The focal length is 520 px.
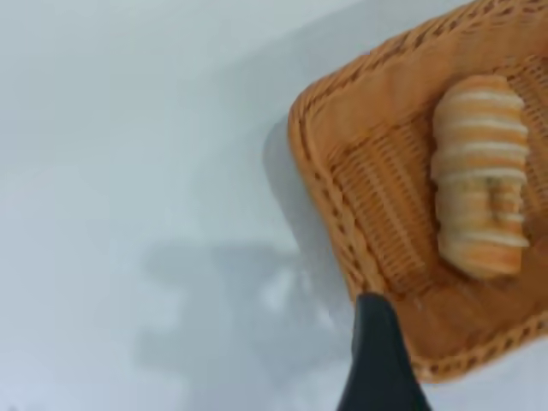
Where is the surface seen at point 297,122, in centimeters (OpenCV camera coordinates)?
(1.1, -5.4, 31.6)

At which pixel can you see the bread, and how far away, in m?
(479,176), 0.358 m

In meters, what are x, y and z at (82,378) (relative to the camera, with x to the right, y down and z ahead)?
(-0.138, 0.117, 0.372)

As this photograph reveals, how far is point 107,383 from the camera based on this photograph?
37.3 centimetres

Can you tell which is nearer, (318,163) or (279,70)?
(318,163)

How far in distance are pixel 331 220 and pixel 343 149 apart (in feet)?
0.324

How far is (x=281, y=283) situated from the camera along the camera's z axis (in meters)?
0.393

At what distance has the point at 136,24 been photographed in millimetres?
402

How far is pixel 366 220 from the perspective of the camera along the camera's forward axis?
0.391 meters

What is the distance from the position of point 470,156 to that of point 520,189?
45 mm

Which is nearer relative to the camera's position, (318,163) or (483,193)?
(318,163)

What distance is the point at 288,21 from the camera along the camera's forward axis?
41.4cm

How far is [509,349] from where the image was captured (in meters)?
0.311

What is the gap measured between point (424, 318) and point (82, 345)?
24.1cm

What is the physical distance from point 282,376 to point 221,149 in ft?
0.575

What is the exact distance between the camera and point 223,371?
0.382 m

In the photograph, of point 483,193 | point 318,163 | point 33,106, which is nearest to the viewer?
point 318,163

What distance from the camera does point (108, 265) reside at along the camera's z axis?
15.03 inches
